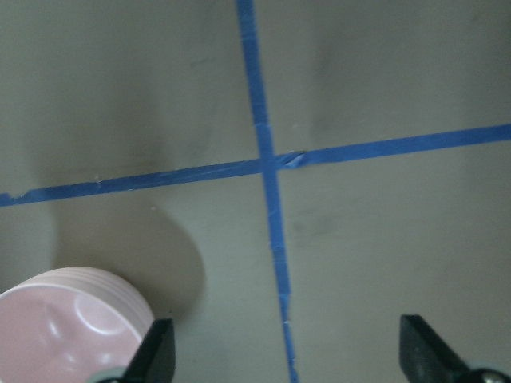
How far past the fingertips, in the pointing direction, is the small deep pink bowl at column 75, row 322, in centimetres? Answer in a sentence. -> Measured along the approach axis, the fingertips are short of the small deep pink bowl at column 75, row 322 by 13.0 centimetres.
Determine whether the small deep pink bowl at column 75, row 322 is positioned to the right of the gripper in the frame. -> no
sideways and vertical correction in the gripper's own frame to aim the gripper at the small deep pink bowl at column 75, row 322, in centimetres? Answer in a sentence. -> Aligning the claw with the small deep pink bowl at column 75, row 322 in the gripper's own frame takes 15.9 centimetres left and 6.1 centimetres down.
